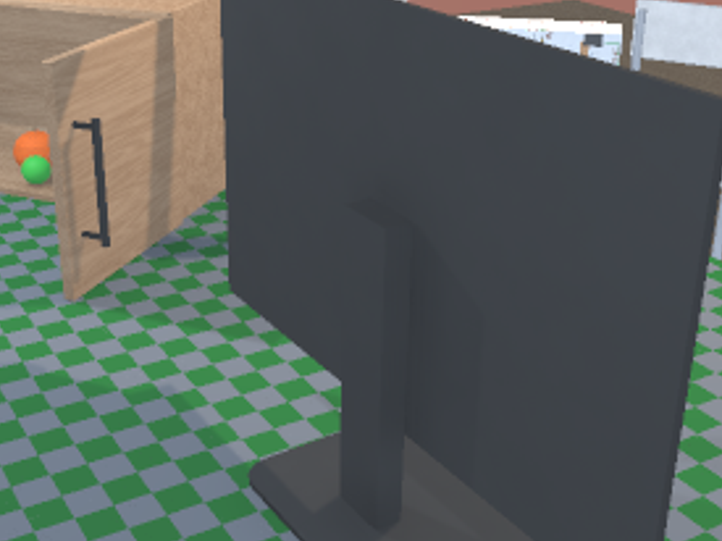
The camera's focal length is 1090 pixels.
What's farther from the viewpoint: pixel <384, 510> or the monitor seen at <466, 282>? My answer is pixel <384, 510>.
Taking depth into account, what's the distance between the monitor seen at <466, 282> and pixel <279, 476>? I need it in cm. It's about 30.3 cm.
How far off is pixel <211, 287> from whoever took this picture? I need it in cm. Around 131.8 cm.
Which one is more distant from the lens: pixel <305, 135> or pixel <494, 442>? Pixel <305, 135> is more distant.
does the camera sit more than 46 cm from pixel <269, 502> yep
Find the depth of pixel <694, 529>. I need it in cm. It's 93.1 cm away.
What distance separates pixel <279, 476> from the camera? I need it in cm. Around 96.5 cm.
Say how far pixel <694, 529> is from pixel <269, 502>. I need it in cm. I'd say 35.9 cm.
